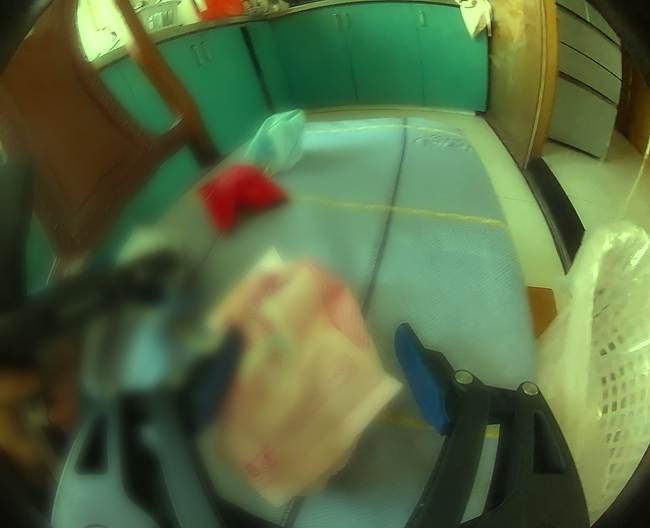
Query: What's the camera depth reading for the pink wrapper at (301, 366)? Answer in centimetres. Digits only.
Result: 10.3
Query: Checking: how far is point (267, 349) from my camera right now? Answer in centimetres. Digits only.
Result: 10.4
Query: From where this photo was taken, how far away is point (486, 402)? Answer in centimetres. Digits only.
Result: 5.6
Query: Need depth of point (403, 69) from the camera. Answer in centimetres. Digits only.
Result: 108.5
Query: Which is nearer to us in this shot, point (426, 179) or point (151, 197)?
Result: point (426, 179)
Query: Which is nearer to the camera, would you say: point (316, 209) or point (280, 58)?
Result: point (316, 209)
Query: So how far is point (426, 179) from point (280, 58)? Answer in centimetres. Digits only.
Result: 154.6
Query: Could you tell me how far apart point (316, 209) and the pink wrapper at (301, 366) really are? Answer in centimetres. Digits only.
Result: 15.7
